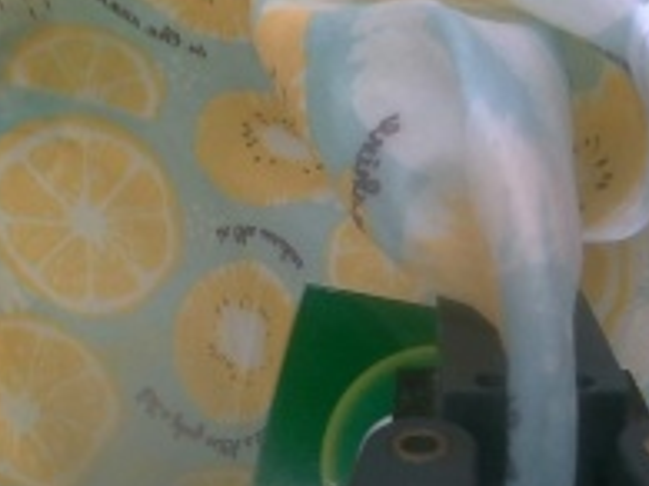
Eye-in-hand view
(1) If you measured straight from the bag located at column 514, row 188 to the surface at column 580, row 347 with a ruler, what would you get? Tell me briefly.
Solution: It's about 0.022 metres.
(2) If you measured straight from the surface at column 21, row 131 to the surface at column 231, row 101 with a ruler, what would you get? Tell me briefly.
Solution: It's about 0.047 metres.
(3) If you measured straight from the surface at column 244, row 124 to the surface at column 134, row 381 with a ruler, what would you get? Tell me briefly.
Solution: It's about 0.067 metres.
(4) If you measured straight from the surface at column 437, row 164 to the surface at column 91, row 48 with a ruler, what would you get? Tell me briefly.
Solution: It's about 0.101 metres.
